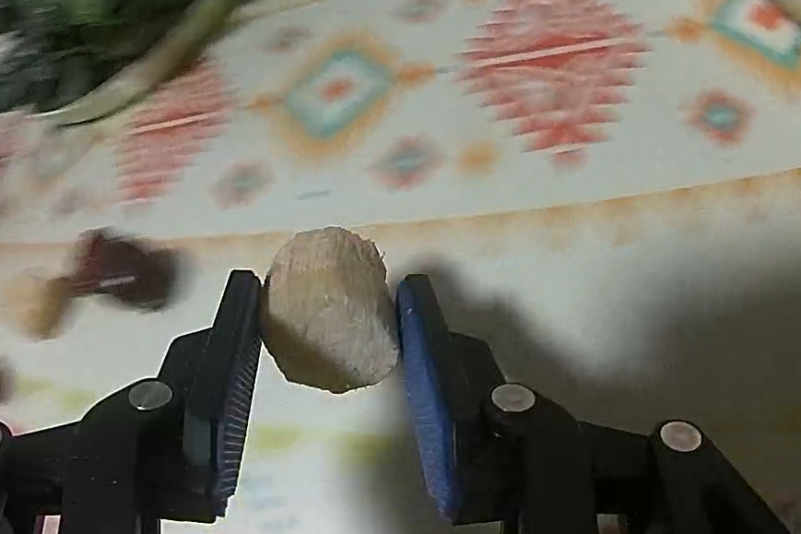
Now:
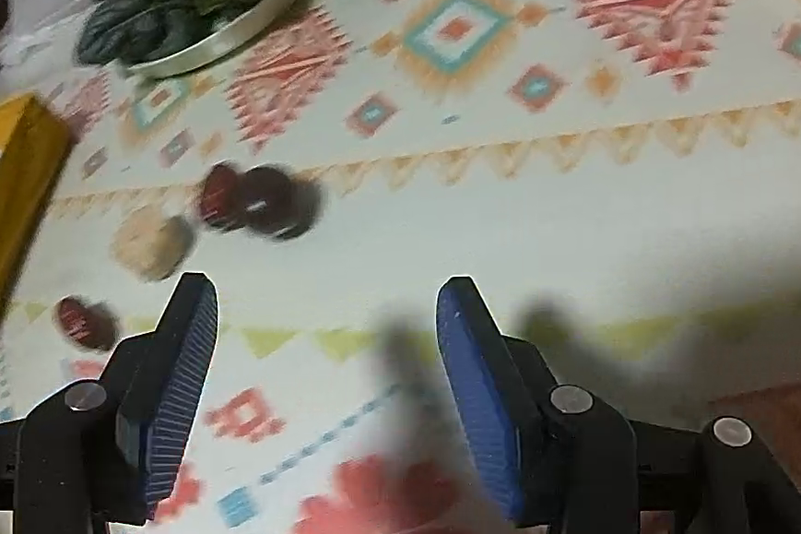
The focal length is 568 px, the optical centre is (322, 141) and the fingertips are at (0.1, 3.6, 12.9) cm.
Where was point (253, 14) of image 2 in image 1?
[143, 64]
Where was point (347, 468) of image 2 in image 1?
out of view
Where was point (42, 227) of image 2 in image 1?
out of view
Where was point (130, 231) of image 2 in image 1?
[23, 288]
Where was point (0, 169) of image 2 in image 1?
out of view
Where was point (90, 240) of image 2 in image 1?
out of view
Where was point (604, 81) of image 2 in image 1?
[479, 158]
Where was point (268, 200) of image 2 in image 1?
[134, 274]
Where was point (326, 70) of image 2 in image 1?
[205, 130]
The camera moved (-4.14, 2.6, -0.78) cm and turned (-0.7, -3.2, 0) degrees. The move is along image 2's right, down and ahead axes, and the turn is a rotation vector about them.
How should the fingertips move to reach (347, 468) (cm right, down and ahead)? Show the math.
Same point in image 1: out of view, so can't triangulate
Depth by eye: about 15.0 cm
Right of the camera: about 0.8 cm
Down from the camera: about 9.8 cm
From the fingertips = (right, down, depth) - fingertips = (0.8, 9.8, 15.0) - (0.1, 3.6, 12.9) = (0.7, 6.2, 2.1) cm
If I closed now, would that point be between the fingertips? no
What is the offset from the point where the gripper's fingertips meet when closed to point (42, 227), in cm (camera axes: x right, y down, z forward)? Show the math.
Same point in image 1: out of view, so can't triangulate
Depth by eye: about 31.4 cm
Right of the camera: about -17.1 cm
Down from the camera: about 5.2 cm
From the fingertips = (right, down, depth) - fingertips = (-17.1, 5.2, 31.4) - (0.1, 3.6, 12.9) = (-17.2, 1.6, 18.5) cm
If I closed now, would that point be between the fingertips? no
